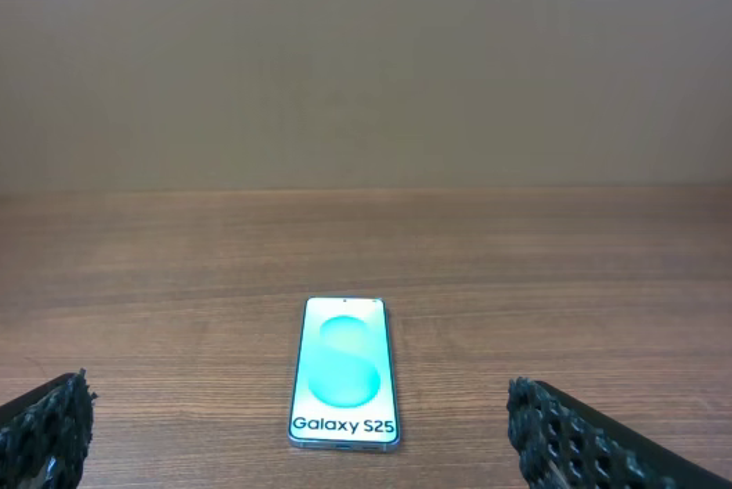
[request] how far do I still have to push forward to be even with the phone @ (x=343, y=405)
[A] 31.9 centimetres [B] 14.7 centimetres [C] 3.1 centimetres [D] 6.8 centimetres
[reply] B
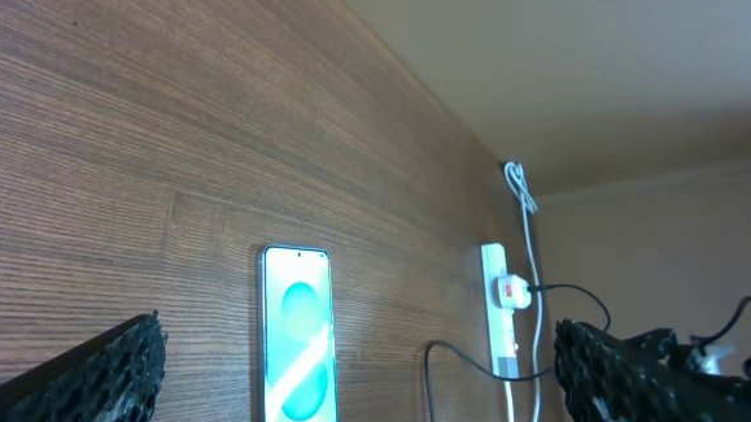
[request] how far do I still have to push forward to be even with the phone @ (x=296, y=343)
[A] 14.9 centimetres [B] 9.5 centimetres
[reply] A
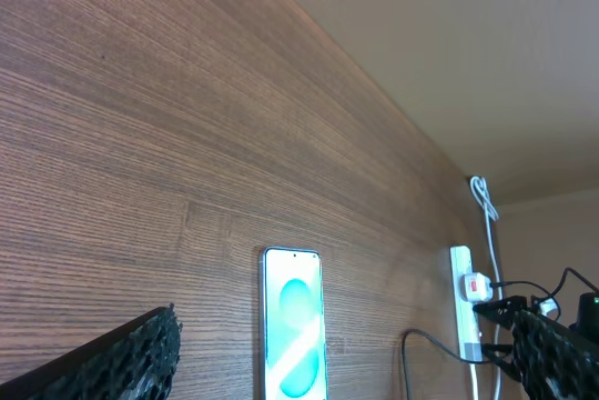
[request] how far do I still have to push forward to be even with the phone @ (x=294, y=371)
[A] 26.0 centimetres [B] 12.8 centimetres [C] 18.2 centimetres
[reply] B
